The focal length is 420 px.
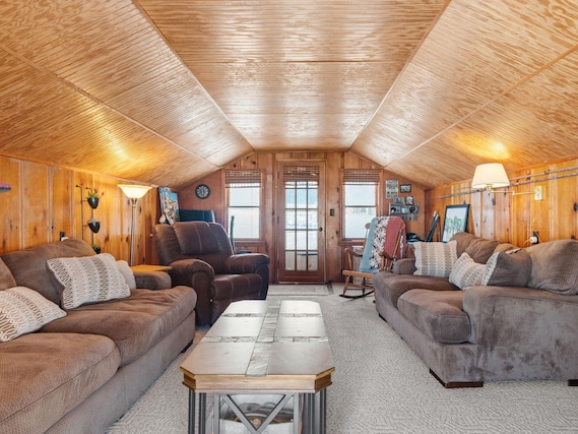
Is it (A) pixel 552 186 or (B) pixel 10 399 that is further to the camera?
(A) pixel 552 186

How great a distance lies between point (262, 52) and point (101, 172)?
226 centimetres

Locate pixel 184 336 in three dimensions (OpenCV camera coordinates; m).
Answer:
(-0.82, 0.94, 3.32)

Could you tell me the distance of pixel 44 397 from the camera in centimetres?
161

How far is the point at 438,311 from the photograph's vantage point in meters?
2.71

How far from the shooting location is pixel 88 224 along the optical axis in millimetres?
3954

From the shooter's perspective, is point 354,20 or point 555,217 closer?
point 354,20

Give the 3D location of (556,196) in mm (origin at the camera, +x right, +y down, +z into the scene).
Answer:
(2146, -163, 3313)

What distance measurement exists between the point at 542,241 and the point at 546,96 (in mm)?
1432

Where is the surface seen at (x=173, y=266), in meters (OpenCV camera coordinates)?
(-1.11, 0.48, 4.10)

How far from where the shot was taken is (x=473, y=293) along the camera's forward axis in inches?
107

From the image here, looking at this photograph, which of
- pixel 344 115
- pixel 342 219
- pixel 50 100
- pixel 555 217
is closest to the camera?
pixel 50 100

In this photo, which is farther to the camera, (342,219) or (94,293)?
(342,219)

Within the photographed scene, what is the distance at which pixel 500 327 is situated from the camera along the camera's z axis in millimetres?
2621

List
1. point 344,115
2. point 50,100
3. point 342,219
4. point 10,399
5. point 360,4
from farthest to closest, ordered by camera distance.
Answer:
point 342,219, point 344,115, point 50,100, point 360,4, point 10,399

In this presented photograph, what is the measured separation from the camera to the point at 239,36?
107 inches

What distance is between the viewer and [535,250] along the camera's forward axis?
3.02 m

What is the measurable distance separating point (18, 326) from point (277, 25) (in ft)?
7.18

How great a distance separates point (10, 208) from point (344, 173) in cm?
482

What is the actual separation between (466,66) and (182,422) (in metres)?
2.72

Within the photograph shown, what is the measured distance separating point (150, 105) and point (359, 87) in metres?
1.80

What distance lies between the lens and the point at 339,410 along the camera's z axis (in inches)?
92.3

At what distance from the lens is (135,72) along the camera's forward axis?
296 centimetres
